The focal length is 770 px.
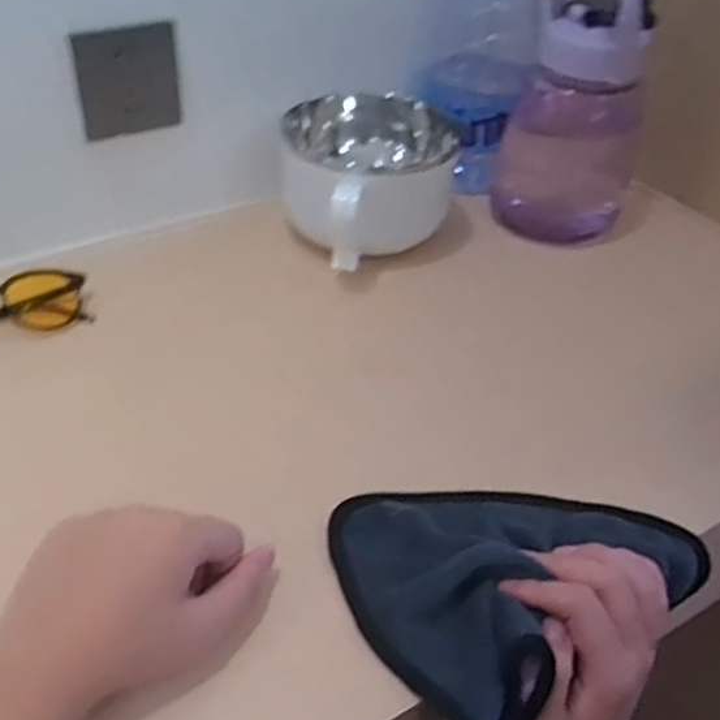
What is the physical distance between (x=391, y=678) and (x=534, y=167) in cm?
56.8

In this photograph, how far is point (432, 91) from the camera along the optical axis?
2.541 ft

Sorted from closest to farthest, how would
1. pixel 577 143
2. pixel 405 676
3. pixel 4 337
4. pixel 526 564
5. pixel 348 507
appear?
pixel 405 676, pixel 526 564, pixel 348 507, pixel 4 337, pixel 577 143

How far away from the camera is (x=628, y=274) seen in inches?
29.94

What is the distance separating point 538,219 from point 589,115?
9.9 centimetres

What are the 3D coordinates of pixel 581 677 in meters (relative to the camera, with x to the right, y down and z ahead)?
(0.115, 0.167, 0.402)

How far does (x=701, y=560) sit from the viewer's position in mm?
469

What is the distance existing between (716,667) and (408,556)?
82.7cm

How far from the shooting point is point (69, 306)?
1.955 feet

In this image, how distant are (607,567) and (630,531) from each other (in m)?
0.049

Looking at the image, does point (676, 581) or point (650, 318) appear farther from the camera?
point (650, 318)

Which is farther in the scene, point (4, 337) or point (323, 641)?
point (4, 337)

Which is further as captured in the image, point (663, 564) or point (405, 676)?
point (663, 564)

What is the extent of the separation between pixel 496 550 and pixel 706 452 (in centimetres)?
49.7

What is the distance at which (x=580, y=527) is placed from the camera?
1.524 ft

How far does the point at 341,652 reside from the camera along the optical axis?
39.9 cm

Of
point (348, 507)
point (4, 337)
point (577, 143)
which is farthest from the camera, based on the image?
point (577, 143)

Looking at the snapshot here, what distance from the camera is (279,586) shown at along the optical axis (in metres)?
0.421

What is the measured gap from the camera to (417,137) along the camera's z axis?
0.696 metres

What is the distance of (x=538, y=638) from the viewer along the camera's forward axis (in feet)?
1.271

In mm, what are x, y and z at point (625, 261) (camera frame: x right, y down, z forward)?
(249, -91, 753)

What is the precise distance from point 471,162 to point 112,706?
0.629 m

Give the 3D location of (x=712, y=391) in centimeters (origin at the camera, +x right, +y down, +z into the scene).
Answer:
(35.3, 3.4, 79.9)
